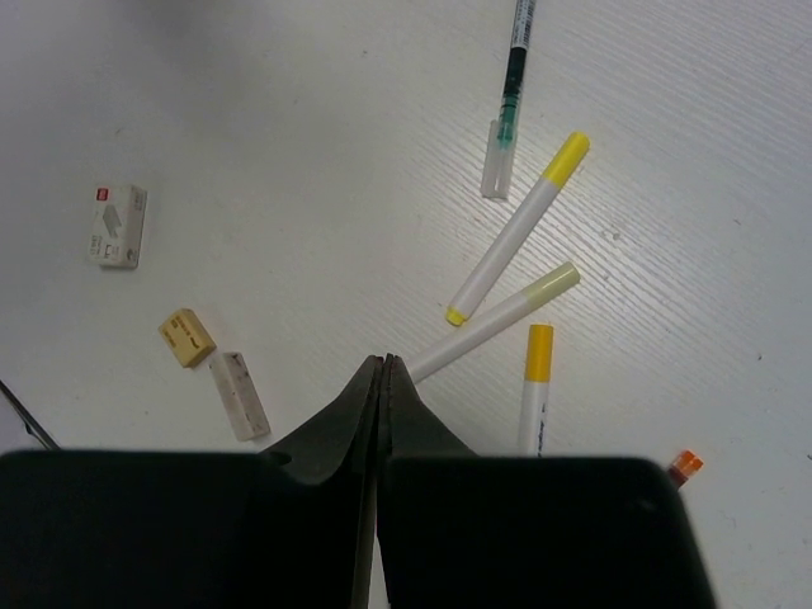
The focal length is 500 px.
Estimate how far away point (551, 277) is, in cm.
26.4
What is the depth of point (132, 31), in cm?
35.6
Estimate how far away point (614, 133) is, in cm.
26.6
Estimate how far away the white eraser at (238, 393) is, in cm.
30.0
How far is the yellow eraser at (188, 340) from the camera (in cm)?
32.7
